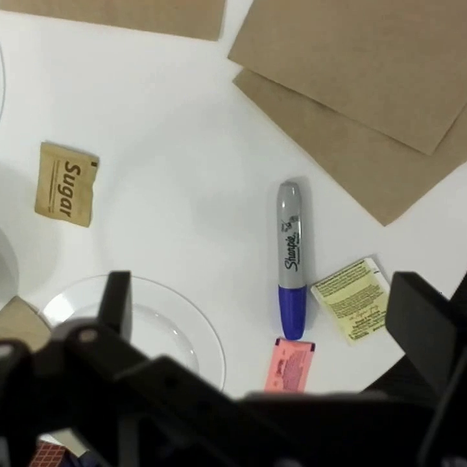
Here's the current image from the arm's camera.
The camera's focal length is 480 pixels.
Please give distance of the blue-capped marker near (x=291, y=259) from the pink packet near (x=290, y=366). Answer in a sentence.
It comes to 11.4 cm.
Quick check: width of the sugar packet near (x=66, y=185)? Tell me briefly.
4.6 cm or so.
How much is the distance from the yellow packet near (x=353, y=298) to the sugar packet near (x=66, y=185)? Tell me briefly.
approx 25.7 cm
